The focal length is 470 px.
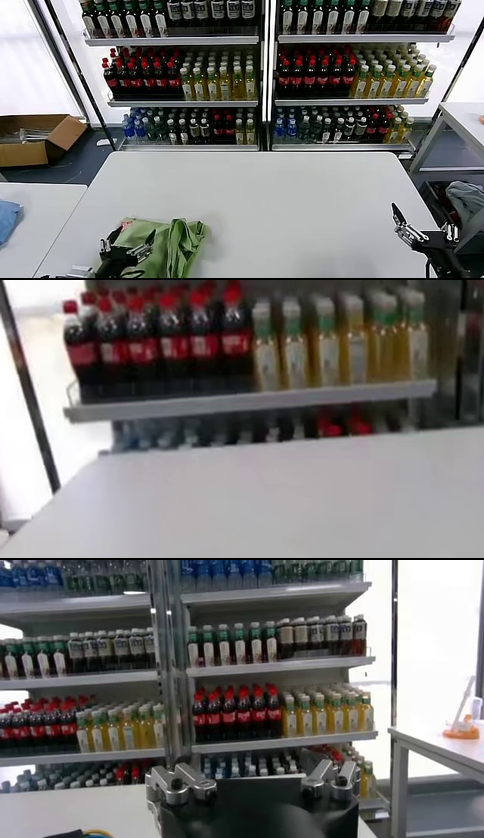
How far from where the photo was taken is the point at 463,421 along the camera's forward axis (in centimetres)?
100.5

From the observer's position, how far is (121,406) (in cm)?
115.6

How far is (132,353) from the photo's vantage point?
44.82 inches

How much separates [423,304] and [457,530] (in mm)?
803

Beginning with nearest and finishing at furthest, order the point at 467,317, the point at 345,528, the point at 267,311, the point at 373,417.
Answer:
the point at 345,528
the point at 467,317
the point at 267,311
the point at 373,417

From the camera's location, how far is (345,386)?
1118 millimetres

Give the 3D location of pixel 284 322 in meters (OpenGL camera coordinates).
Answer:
(0.103, 0.223, -1.110)

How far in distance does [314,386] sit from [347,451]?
58.9cm

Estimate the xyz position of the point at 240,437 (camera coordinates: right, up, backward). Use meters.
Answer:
(0.000, -0.052, -1.302)

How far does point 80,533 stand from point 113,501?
0.199ft

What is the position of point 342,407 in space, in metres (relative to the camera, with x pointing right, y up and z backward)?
(0.276, 0.031, -1.280)

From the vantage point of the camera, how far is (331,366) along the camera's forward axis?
111.5 cm

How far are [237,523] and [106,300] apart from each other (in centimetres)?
85.7

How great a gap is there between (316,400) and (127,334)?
455mm

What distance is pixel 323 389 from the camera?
1.109 meters

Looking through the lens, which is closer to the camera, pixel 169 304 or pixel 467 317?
pixel 467 317

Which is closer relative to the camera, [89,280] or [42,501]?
[89,280]

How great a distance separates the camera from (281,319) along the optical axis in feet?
3.800

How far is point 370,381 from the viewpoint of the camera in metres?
1.122

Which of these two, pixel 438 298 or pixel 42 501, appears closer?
pixel 438 298

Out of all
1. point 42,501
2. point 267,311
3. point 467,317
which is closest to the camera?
point 467,317

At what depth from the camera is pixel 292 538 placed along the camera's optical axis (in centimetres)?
40.7

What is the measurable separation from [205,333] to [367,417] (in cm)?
50.8
